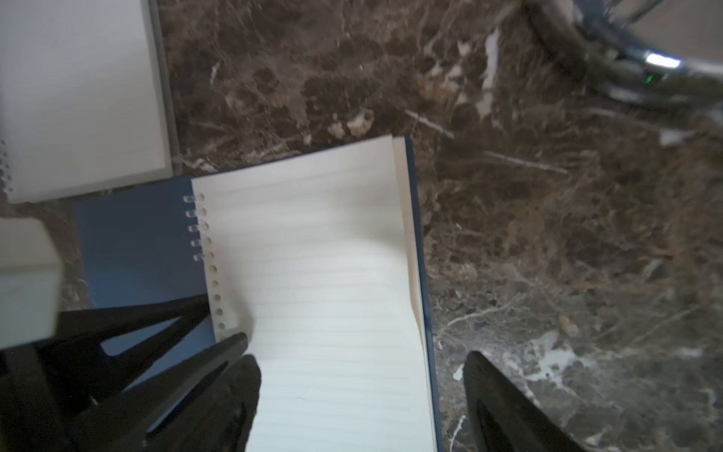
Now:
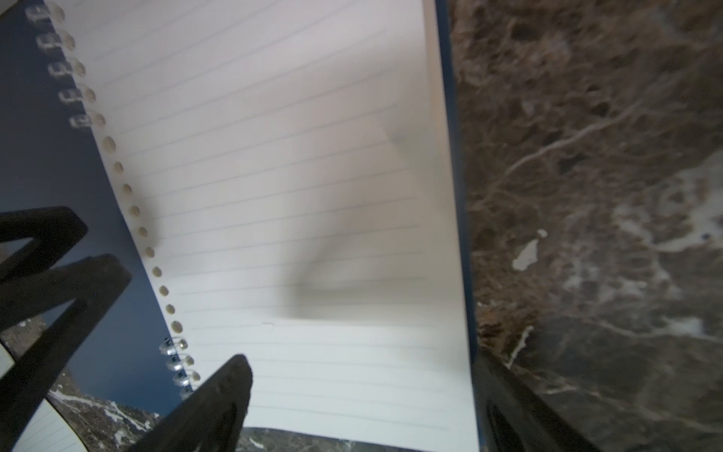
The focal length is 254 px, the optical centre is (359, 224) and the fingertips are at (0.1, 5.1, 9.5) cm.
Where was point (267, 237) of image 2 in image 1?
[303, 341]
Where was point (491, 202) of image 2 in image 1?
[440, 339]
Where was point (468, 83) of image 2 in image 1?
[429, 276]
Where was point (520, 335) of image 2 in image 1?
[458, 420]
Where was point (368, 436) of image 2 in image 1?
out of view
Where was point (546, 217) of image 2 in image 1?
[470, 351]
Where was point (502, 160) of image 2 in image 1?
[446, 317]
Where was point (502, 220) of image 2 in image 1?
[446, 350]
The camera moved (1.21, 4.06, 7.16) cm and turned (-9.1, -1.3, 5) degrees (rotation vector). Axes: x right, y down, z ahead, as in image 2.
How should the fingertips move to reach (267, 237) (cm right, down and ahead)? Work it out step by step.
In image 1: (303, 341)
Lens distortion: small, but non-square pixels can throw off triangulation
Depth ≈ 10.7 cm
Right of the camera = (x - centre x) × depth / focal length = (267 - 359) × 10.7 / 254 = -3.9 cm
Down from the camera = (y - centre y) × depth / focal length = (237 - 224) × 10.7 / 254 = 0.5 cm
From the fingertips = (right, down, depth) - fingertips = (-3.9, 0.5, 10.7) - (0.1, 5.1, 9.5) = (-4.0, -4.6, 1.2) cm
If I closed now, would that point be between the fingertips? no
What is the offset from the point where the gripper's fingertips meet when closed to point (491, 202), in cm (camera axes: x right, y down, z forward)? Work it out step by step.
In image 1: (440, 339)
Lens distortion: small, but non-square pixels can throw off triangulation
Depth ≈ 8.3 cm
Right of the camera = (x - centre x) × depth / focal length = (491 - 359) × 8.3 / 254 = 4.3 cm
Down from the camera = (y - centre y) × depth / focal length = (202 - 224) × 8.3 / 254 = -0.7 cm
From the fingertips = (right, down, depth) - fingertips = (4.3, -0.7, 8.3) - (0.1, 5.1, 9.5) = (4.2, -5.8, -1.2) cm
If I closed now, would that point be between the fingertips? no
